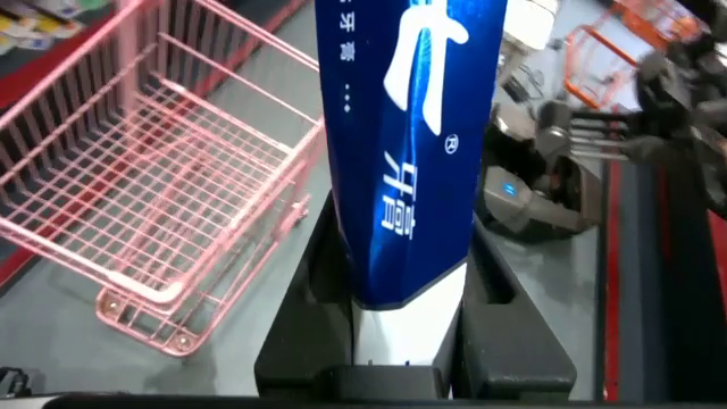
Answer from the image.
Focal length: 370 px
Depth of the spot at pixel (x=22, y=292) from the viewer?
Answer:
39.7 inches.
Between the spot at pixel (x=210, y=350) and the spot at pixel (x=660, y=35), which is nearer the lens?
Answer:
The spot at pixel (x=210, y=350).
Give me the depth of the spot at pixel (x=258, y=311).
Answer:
46.6 inches.
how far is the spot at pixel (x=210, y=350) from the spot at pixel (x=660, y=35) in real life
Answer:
104.4 inches.
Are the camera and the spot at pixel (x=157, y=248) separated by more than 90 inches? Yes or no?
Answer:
No.
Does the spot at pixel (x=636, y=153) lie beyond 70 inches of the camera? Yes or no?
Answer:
No.
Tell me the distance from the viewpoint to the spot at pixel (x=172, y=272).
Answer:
44.2 inches.
